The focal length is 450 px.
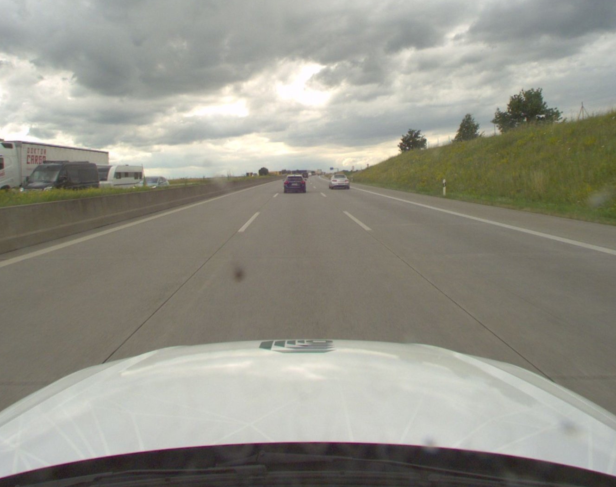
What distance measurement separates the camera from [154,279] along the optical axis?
6702 mm

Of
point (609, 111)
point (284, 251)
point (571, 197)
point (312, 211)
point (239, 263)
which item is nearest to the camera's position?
point (239, 263)

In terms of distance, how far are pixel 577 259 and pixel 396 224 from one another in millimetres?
5867

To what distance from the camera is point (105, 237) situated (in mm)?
11184

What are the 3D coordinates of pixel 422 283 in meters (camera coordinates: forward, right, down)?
(6.35, 1.55, 0.50)

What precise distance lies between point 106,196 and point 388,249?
9668mm

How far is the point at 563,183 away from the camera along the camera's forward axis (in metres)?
22.7

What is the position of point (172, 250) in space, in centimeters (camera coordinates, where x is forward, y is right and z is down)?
(916, -277, 13)

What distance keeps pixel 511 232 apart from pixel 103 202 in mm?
11819

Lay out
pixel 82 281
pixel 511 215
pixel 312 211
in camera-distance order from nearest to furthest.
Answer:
1. pixel 82 281
2. pixel 511 215
3. pixel 312 211

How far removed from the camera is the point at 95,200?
526 inches

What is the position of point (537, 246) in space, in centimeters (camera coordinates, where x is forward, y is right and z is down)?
(917, 449, 2)

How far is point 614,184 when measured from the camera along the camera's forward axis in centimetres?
1950

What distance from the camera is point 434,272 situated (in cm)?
703

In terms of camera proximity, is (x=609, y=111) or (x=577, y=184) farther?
(x=609, y=111)

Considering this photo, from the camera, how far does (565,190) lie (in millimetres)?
21717

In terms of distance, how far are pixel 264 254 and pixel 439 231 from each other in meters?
5.28

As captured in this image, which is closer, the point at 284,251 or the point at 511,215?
the point at 284,251

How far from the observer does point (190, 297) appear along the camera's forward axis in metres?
5.76

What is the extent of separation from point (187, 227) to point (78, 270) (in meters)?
5.76

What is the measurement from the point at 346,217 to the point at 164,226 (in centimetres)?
602

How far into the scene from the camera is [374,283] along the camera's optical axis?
644cm

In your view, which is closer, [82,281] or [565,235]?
[82,281]
